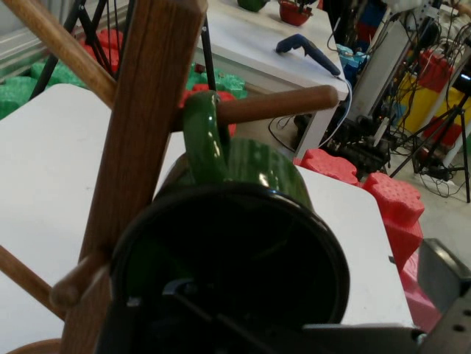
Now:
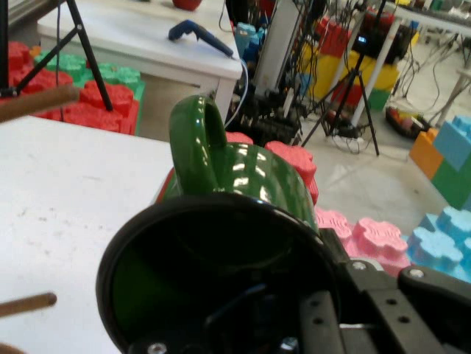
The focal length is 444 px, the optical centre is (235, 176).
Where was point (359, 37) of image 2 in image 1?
[462, 75]
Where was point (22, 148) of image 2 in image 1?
hidden
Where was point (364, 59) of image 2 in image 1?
[469, 98]
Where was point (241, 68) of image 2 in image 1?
[346, 89]
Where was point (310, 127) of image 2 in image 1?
[399, 162]
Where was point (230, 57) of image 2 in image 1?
[336, 76]
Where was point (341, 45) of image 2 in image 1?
[443, 79]
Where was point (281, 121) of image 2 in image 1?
[370, 150]
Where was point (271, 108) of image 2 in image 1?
[362, 135]
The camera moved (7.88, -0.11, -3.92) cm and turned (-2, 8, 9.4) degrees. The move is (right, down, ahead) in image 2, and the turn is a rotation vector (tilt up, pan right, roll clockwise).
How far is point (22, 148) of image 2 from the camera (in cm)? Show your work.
Same point in image 1: hidden, so can't triangulate
Depth: about 70.1 cm
